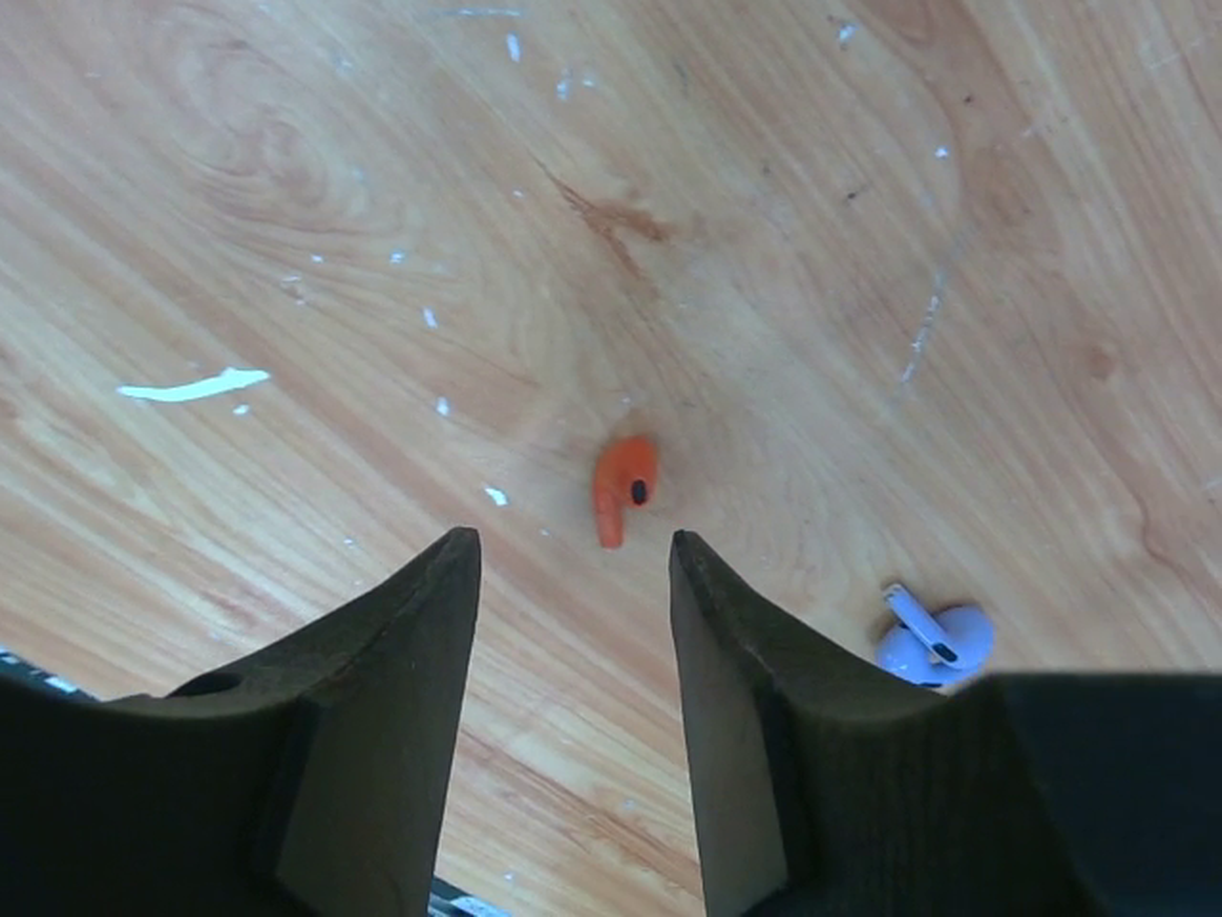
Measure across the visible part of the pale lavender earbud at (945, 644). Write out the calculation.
Actual size ≈ 2.6 cm
Endpoints: (890, 629), (987, 656)
Apparent size = √((987 - 890)² + (656 - 629)²) = 101 px
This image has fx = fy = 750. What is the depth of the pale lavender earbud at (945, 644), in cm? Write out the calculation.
Depth = focal length × actual size / apparent size = 750 × 2.6 / 101 = 19.3 cm
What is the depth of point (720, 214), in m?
0.147
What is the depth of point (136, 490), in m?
0.178
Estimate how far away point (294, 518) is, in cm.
18.3
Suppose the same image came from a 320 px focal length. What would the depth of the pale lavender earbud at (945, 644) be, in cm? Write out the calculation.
Depth = focal length × actual size / apparent size = 320 × 2.6 / 101 = 8.2 cm
